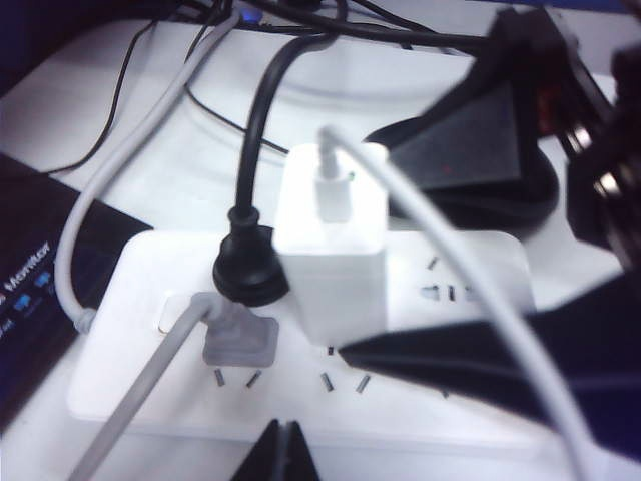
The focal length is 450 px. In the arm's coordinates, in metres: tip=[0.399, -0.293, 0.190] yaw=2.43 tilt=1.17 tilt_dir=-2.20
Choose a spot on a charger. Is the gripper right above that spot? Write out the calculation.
Charger: pixel (331, 252)
Spot straight below the gripper: below the picture
Error right in the picture ≈ 0.008 m
Error up in the picture ≈ 0.045 m
Picture right, in the arm's axes = (cos(yaw), sin(yaw)) = (cos(2.43), sin(2.43)) = (-0.757, 0.653)
Picture up, in the arm's axes = (-sin(yaw), cos(yaw)) = (-0.653, -0.757)
Move = error right × picture right + error up × picture up = 0.008 × (-0.757, 0.653) + 0.045 × (-0.653, -0.757) = (-0.035, -0.029) m
New position = tip + move = (0.399, -0.293) + (-0.035, -0.029) = (0.364, -0.322) m
Length of the move = √((-0.035)² + (-0.029)²) = 0.045 m
Lined up (within 0.02 m)? 0.045 ≥ 0.02, so no
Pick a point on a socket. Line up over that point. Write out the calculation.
Socket: pixel (131, 290)
Spot straight below the gripper: below the picture
Error right in the picture ≈ -0.090 m
Error up in the picture ≈ 0.077 m
Picture right, in the arm's axes = (cos(yaw), sin(yaw)) = (cos(2.43), sin(2.43)) = (-0.757, 0.653)
Picture up, in the arm's axes = (-sin(yaw), cos(yaw)) = (-0.653, -0.757)
Move = error right × picture right + error up × picture up = -0.090 × (-0.757, 0.653) + 0.077 × (-0.653, -0.757) = (0.018, -0.117) m
New position = tip + move = (0.399, -0.293) + (0.018, -0.117) = (0.417, -0.410) m
Length of the move = √(0.018² + (-0.117)²) = 0.118 m
Lined up before moving (within 0.02 m)? 0.118 ≥ 0.02, so no
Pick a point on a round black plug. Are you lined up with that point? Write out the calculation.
Round black plug: pixel (248, 266)
Spot straight below the gripper: below the picture
Error right in the picture ≈ -0.033 m
Error up in the picture ≈ 0.075 m
Picture right, in the arm's axes = (cos(yaw), sin(yaw)) = (cos(2.43), sin(2.43)) = (-0.757, 0.653)
Picture up, in the arm's axes = (-sin(yaw), cos(yaw)) = (-0.653, -0.757)
Move = error right × picture right + error up × picture up = -0.033 × (-0.757, 0.653) + 0.075 × (-0.653, -0.757) = (-0.024, -0.078) m
New position = tip + move = (0.399, -0.293) + (-0.024, -0.078) = (0.375, -0.371) m
Length of the move = √((-0.024)² + (-0.078)²) = 0.082 m
Lined up (within 0.02 m)? 0.082 ≥ 0.02, so no
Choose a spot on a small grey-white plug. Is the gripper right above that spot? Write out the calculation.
Small grey-white plug: pixel (240, 335)
Spot straight below the gripper: below the picture
Error right in the picture ≈ -0.031 m
Error up in the picture ≈ 0.043 m
Picture right, in the arm's axes = (cos(yaw), sin(yaw)) = (cos(2.43), sin(2.43)) = (-0.757, 0.653)
Picture up, in the arm's axes = (-sin(yaw), cos(yaw)) = (-0.653, -0.757)
Move = error right × picture right + error up × picture up = -0.031 × (-0.757, 0.653) + 0.043 × (-0.653, -0.757) = (-0.005, -0.053) m
New position = tip + move = (0.399, -0.293) + (-0.005, -0.053) = (0.394, -0.346) m
Length of the move = √((-0.005)² + (-0.053)²) = 0.053 m
Lined up (within 0.02 m)? 0.053 ≥ 0.02, so no
